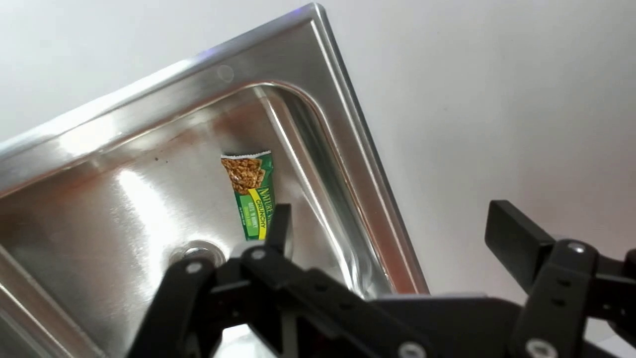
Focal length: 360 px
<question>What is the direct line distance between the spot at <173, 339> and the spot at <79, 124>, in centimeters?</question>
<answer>~26.3 centimeters</answer>
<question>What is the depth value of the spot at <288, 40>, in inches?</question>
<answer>~10.7 inches</answer>
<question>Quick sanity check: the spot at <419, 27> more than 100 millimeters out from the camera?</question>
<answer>yes</answer>
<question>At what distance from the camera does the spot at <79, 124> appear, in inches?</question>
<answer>~11.0 inches</answer>
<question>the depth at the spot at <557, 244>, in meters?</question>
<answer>~0.114 meters</answer>
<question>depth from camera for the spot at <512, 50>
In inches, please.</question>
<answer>~12.0 inches</answer>
